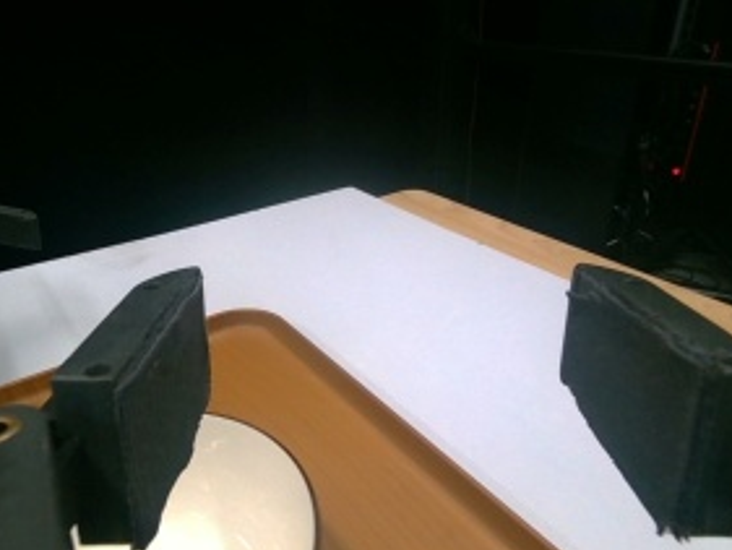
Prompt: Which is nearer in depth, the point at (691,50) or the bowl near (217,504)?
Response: bowl near (217,504)

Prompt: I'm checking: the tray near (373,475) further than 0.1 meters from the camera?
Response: Yep.

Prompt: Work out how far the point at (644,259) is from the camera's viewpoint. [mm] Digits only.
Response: 1866

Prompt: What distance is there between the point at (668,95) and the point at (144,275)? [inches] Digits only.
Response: 73.7

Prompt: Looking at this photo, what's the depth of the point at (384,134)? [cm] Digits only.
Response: 142.4

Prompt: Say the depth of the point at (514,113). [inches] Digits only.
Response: 59.3

